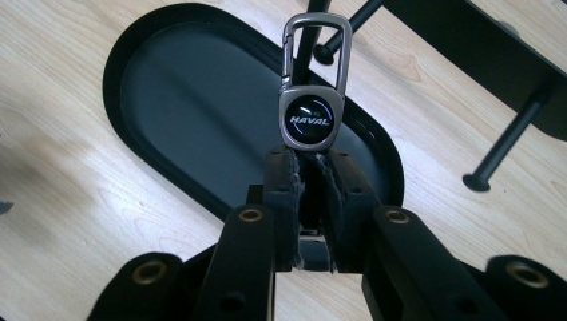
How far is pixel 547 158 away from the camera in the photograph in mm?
304

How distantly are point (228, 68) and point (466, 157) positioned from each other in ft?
0.851

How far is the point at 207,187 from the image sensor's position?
28.0 centimetres

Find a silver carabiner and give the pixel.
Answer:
(317, 46)

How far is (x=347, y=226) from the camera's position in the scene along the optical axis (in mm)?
75

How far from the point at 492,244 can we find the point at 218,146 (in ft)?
0.959

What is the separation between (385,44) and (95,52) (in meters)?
0.295

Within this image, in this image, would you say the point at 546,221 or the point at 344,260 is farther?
the point at 546,221

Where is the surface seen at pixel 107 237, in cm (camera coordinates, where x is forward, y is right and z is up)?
(27.2, -16.5, -7.3)

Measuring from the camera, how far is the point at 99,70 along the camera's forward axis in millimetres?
285

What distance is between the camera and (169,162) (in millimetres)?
280

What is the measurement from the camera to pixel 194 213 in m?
0.278

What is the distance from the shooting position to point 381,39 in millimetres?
306

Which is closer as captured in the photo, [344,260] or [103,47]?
[344,260]

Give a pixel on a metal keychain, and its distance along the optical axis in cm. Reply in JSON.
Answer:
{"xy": [310, 119], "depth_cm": 7.6}

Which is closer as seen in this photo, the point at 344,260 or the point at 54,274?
the point at 344,260

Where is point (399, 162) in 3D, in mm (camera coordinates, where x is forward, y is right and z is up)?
(260, 104, -2)

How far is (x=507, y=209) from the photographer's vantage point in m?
0.296

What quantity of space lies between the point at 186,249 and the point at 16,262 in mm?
154
